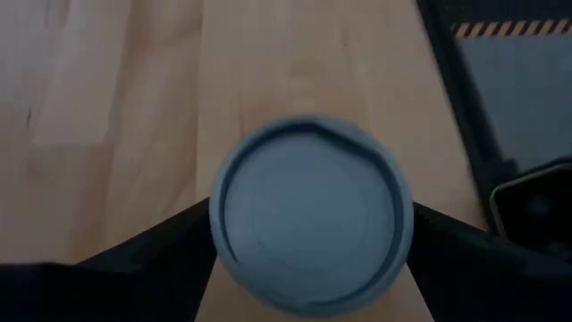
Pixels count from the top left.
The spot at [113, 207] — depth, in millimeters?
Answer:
About 146 millimeters.
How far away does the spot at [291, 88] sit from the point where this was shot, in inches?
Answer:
About 6.9 inches.
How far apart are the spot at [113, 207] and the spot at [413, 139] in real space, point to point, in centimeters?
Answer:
About 16.5 centimeters.
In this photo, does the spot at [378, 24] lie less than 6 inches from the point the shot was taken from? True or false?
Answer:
False.
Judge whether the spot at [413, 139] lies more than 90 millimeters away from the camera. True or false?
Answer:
True.
